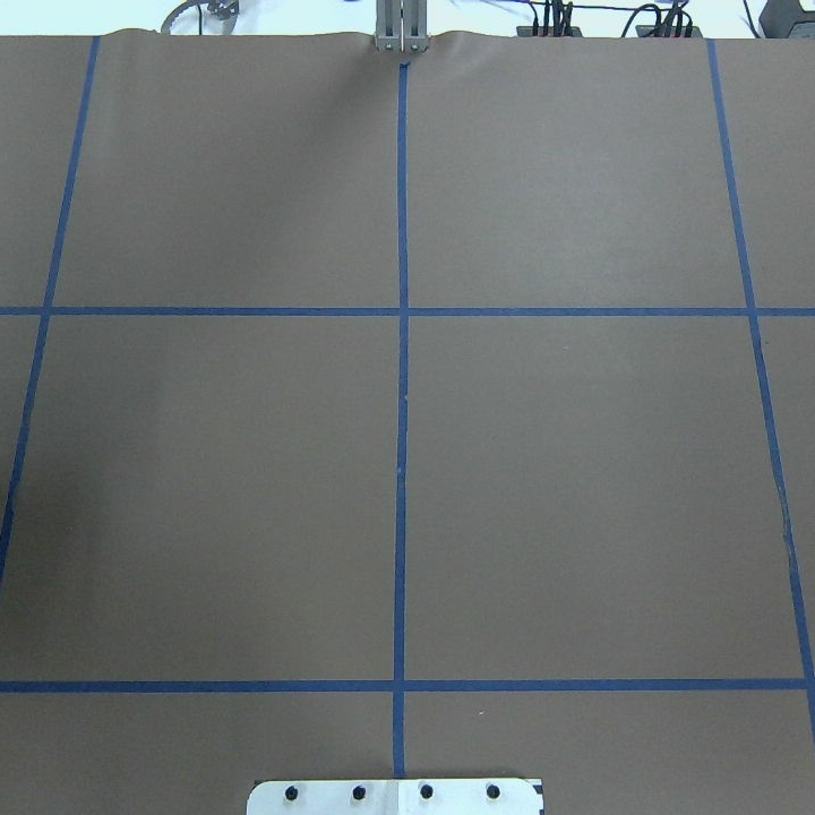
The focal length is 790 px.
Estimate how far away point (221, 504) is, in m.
0.821
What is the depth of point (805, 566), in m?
0.800
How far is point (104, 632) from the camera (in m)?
0.768
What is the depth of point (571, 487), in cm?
82.7
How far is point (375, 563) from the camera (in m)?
0.798
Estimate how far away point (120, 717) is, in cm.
74.5
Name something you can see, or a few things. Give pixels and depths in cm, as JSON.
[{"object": "grey metal clamp", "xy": [225, 11], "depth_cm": 118.3}]
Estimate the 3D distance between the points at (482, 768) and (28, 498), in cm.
52.8
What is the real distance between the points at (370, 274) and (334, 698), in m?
0.463
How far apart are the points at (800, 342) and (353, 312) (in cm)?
50.6
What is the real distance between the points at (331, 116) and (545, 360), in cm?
41.8
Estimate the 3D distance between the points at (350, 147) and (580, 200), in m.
0.290
